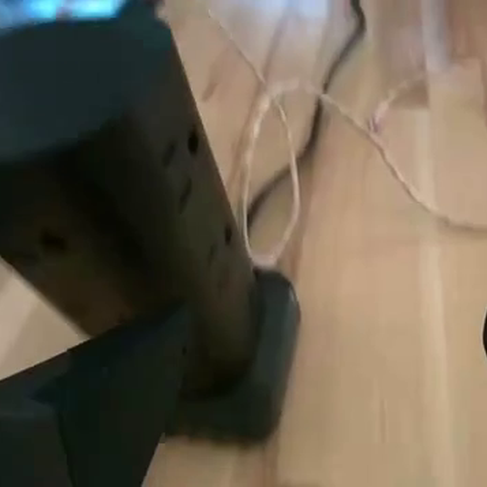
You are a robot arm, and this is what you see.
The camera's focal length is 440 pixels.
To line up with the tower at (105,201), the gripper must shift left.
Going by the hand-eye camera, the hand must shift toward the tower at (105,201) up.
